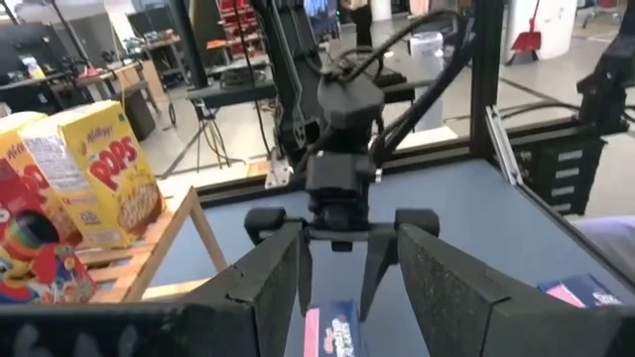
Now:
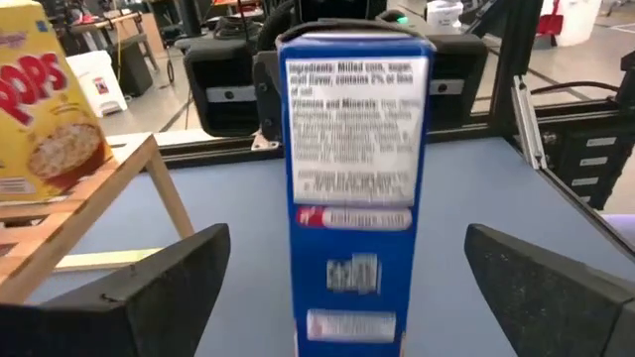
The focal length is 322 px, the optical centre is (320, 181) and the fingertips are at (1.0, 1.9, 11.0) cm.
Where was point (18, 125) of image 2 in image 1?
[111, 192]
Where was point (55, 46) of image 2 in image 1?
[128, 129]
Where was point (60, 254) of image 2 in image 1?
[144, 286]
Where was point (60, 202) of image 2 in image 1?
[138, 246]
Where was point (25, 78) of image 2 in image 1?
[113, 157]
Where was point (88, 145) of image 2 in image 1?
[151, 199]
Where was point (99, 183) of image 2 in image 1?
[163, 229]
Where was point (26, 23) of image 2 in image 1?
[112, 118]
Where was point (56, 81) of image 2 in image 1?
[130, 155]
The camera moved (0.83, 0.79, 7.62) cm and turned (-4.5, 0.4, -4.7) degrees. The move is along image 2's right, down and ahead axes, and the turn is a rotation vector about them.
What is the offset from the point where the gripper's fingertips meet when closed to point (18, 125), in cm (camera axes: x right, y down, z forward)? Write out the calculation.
Match in image 1: (111, 192)
Lens distortion: small
Corrected for the turn = (111, 192) rotated by (4.5, -0.4, 4.7) degrees = (108, 149)
Disparity in x = 108 - 18 = 90 px
Pixels from centre = 108 - 320 = -212 px
Depth = (focal length * move right - pixels from centre * move ahead) / disparity = (322 * 0.83 - (-212) * 7.62) / 90 = (267.26 - (-1615.44)) / 90 = 1882.7 / 90 = 20.9 cm
Right of the camera ≈ -19.9 cm
Down from the camera ≈ -3.7 cm
From the fingertips = (right, down, depth) - fingertips = (-19.9, -3.7, 20.9) - (1.0, 1.9, 11.0) = (-20.9, -5.6, 9.9) cm
Would the fingertips close on that exact spot? no
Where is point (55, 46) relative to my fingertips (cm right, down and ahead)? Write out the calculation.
Match in image 1: (128, 129)
Lens distortion: small
Corrected for the turn = (128, 129) rotated by (4.5, -0.4, 4.7) degrees = (128, 86)
Disparity in x = 128 - 55 = 73 px
Pixels from centre = 128 - 320 = -192 px
Depth = (focal length * move right - pixels from centre * move ahead) / disparity = (322 * 0.83 - (-192) * 7.62) / 73 = (267.26 - (-1463.04)) / 73 = 1730.3 / 73 = 23.7 cm
Right of the camera ≈ -19.8 cm
Down from the camera ≈ -10.1 cm
From the fingertips = (right, down, depth) - fingertips = (-19.8, -10.1, 23.7) - (1.0, 1.9, 11.0) = (-20.8, -12.0, 12.7) cm
Would the fingertips close on that exact spot? no
